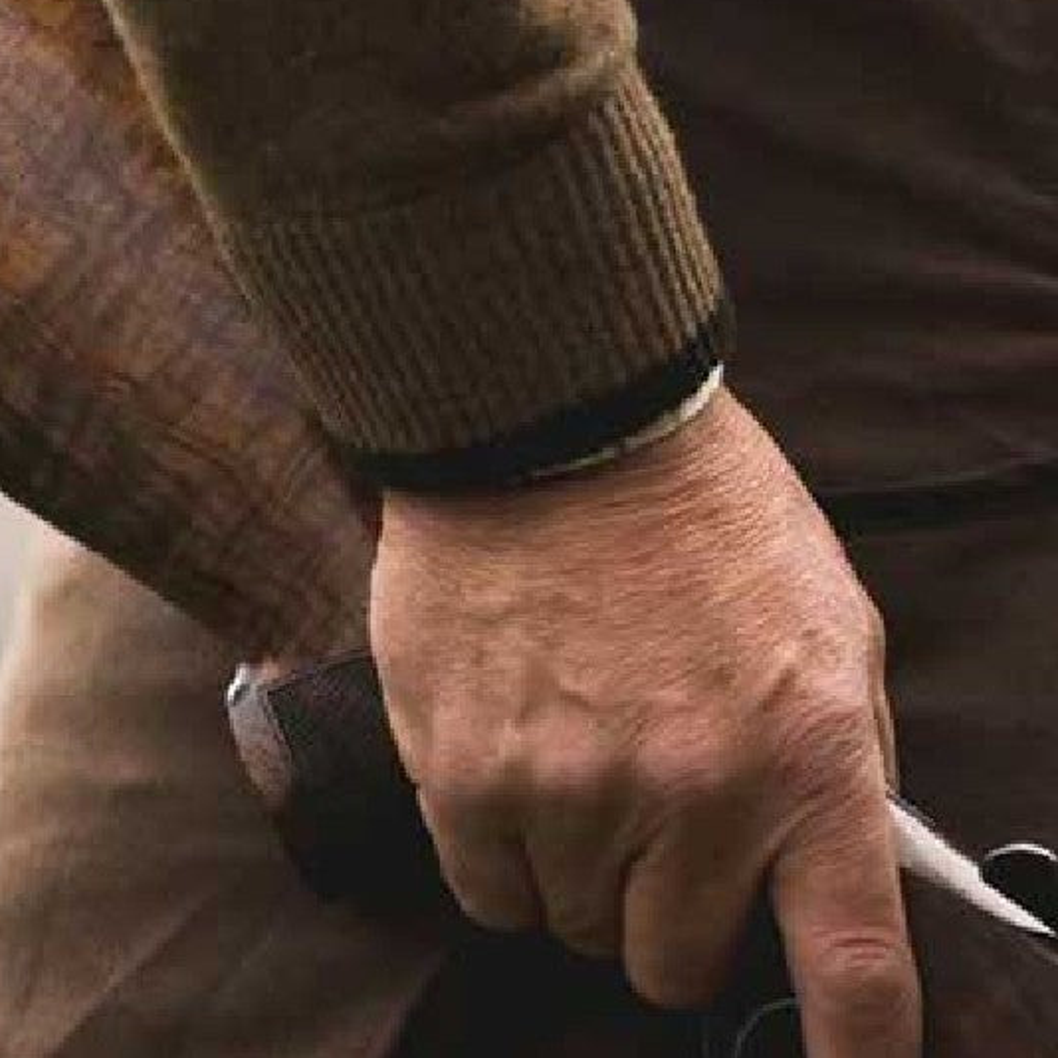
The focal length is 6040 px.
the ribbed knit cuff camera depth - 1.25 metres.
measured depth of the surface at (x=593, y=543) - 1.26 metres.
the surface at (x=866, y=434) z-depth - 1.37 metres.
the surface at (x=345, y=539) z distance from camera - 1.32 metres.
